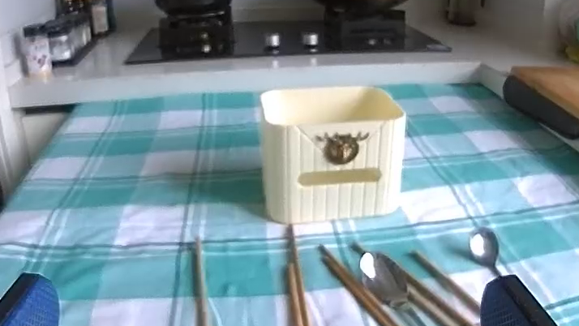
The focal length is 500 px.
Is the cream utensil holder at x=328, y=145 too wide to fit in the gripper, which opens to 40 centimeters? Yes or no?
No.
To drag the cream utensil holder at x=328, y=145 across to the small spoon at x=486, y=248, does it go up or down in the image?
down
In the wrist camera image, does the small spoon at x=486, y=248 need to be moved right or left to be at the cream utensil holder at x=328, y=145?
left
